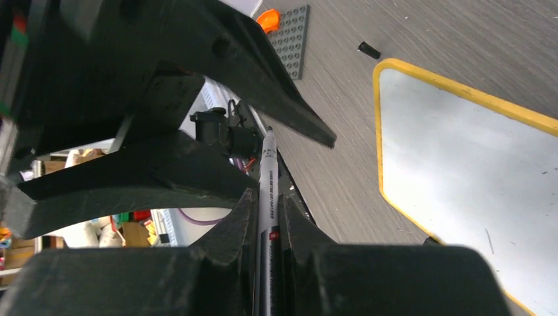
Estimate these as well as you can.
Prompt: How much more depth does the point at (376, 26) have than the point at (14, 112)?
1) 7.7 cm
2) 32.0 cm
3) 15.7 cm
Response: 2

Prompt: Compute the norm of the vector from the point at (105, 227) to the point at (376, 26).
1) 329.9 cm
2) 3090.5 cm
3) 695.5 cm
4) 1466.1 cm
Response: 1

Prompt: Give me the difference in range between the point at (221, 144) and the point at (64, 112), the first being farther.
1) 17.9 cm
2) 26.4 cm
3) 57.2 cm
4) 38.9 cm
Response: 4

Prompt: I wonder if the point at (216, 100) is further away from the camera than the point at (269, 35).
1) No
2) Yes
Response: 2

